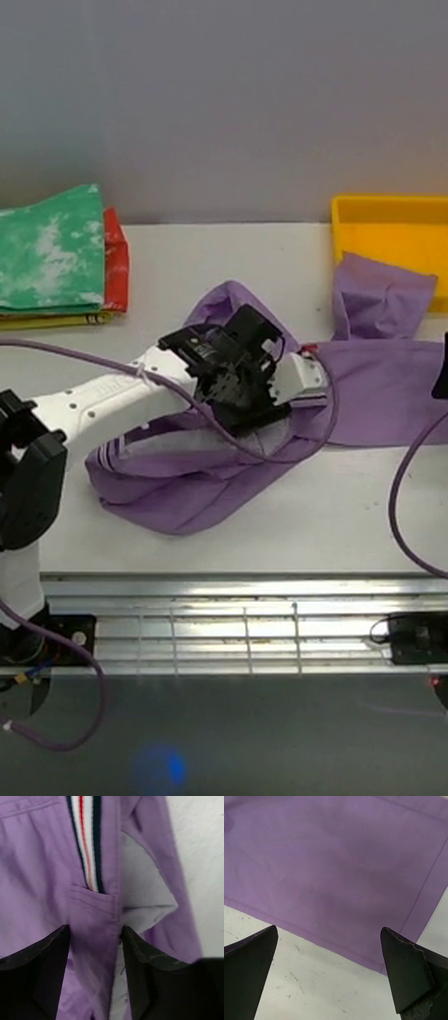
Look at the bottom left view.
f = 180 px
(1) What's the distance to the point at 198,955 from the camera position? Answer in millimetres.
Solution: Estimated at 233 millimetres.
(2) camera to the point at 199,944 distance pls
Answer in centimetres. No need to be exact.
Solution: It's 23 centimetres away.
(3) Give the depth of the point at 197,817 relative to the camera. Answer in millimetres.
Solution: It's roughly 181 millimetres from the lens.
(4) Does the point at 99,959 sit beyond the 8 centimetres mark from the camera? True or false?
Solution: true
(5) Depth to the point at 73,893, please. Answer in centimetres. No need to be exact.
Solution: Somewhere near 16 centimetres.
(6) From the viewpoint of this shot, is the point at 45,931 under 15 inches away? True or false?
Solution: true
